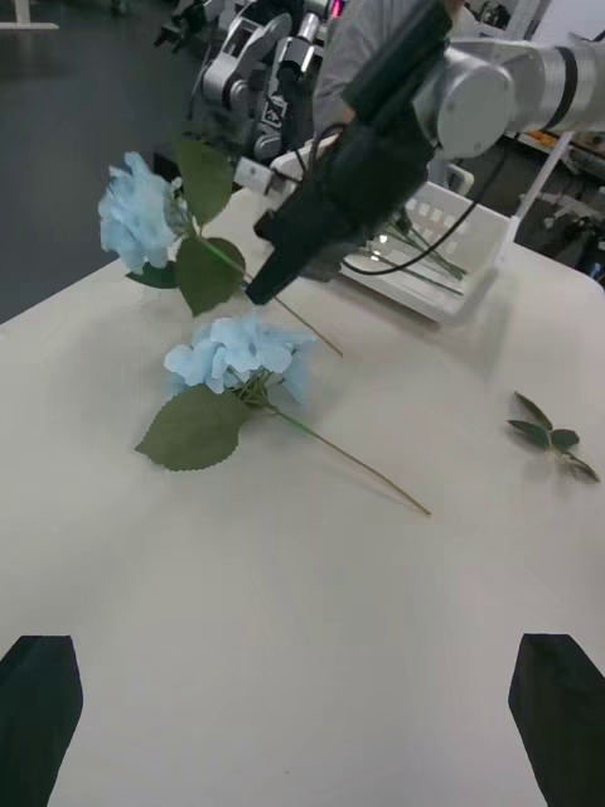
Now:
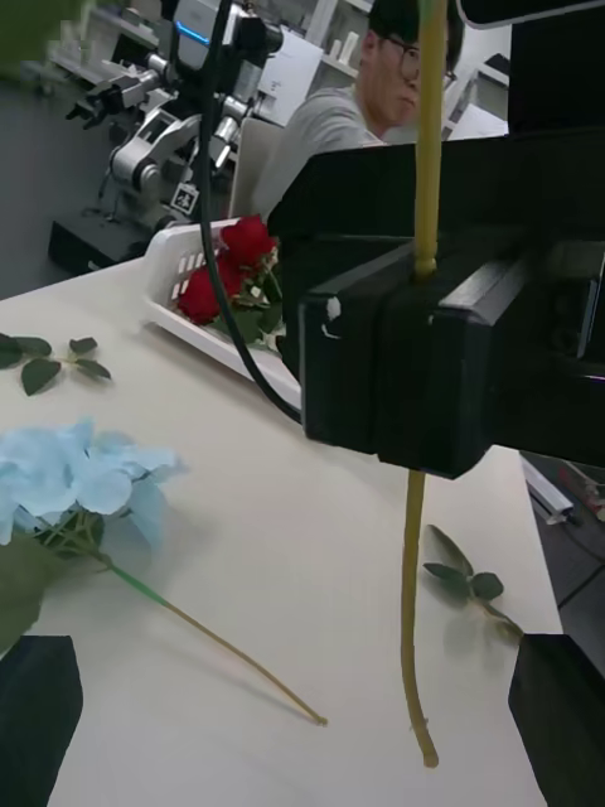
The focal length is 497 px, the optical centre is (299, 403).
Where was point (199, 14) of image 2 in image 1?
out of view
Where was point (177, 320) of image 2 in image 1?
hidden
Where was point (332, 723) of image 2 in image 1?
[434, 514]
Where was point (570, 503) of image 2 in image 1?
out of view
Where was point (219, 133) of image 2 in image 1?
[302, 33]
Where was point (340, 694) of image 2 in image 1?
[440, 499]
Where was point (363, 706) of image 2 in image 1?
[457, 508]
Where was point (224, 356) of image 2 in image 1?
hidden
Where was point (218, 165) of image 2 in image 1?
[304, 69]
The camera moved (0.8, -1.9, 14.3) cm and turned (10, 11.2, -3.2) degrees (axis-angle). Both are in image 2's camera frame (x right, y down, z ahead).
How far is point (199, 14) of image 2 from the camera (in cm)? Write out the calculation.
Same point in image 1: out of view, so can't triangulate
Depth: about 181.4 cm
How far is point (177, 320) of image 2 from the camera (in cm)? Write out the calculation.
Same point in image 1: hidden, so can't triangulate
Depth: about 61.9 cm
